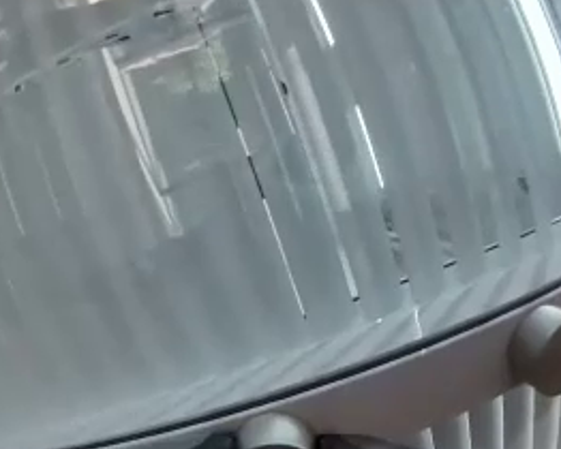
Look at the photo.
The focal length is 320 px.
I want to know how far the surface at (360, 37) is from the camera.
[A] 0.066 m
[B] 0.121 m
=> B
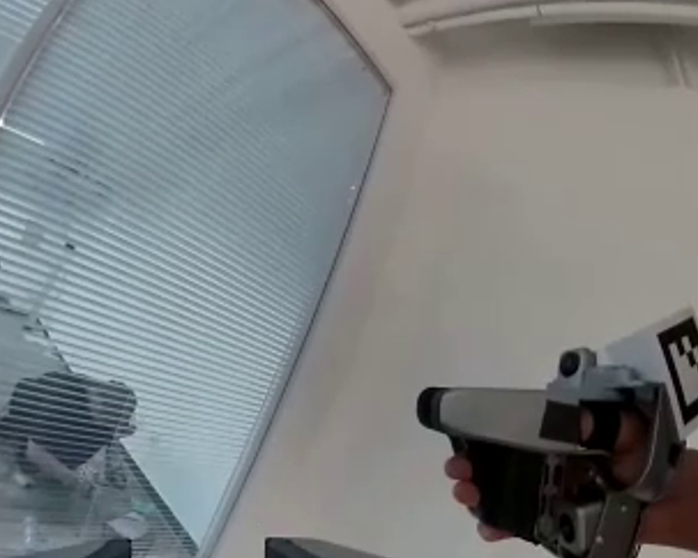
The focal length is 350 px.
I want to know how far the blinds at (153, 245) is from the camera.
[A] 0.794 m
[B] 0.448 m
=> A
